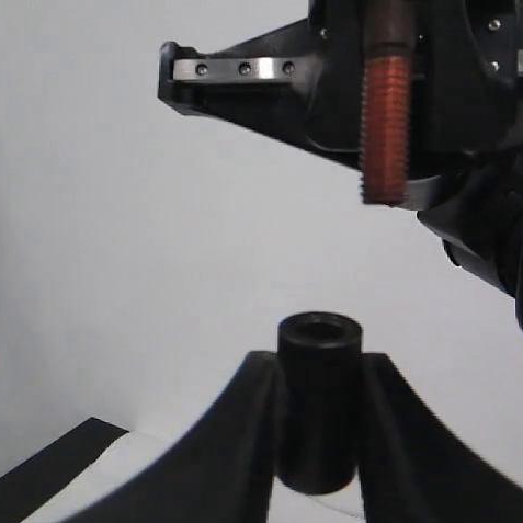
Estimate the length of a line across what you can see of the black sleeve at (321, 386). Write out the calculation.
Actual span ≈ 3.6 cm
Edges: (321, 311), (321, 495)
Apparent span = 495 - 311 = 184 px
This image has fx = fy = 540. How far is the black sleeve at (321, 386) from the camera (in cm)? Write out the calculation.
Depth = focal length · actual span / apparent span = 540 · 3.6 / 184 = 10.6 cm
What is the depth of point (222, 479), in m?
0.070
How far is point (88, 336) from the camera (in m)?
0.824
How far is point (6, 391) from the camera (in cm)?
87.6
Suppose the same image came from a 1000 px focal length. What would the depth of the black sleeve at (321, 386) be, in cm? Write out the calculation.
Depth = focal length · actual span / apparent span = 1000 · 3.6 / 184 = 19.6 cm
